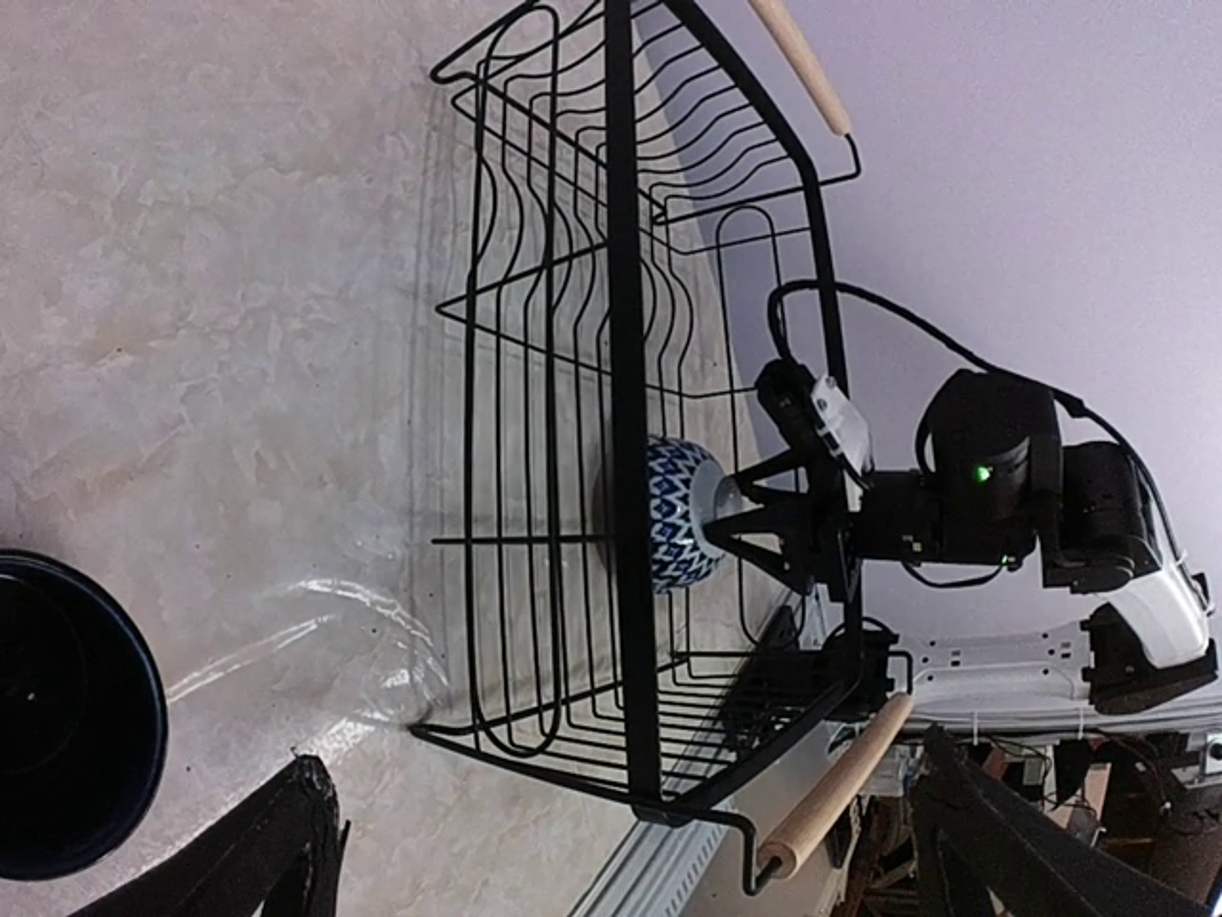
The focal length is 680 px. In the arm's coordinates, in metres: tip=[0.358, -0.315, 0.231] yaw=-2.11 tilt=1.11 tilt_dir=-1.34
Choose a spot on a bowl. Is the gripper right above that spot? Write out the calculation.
Bowl: at (673, 512)
Going straight down, the gripper lands at: (156, 664)
Error right in the image ≈ 0.302 m
Error up in the image ≈ 0.089 m
Image right, in the arm's axes = (cos(yaw), sin(yaw)) = (cos(-2.11), sin(-2.11)) = (-0.513, -0.858)
Image up, in the arm's axes = (-sin(yaw), cos(yaw)) = (0.858, -0.513)
Move = error right × image right + error up × image up = 0.302 × (-0.513, -0.858) + 0.089 × (0.858, -0.513) = (-0.079, -0.305) m
New position = tip + move = (0.358, -0.315) + (-0.079, -0.305) = (0.279, -0.620) m
Distance to move = √((-0.079)² + (-0.305)²) = 0.315 m
Lined up (within 0.02 m)? 0.315 ≥ 0.02, so no
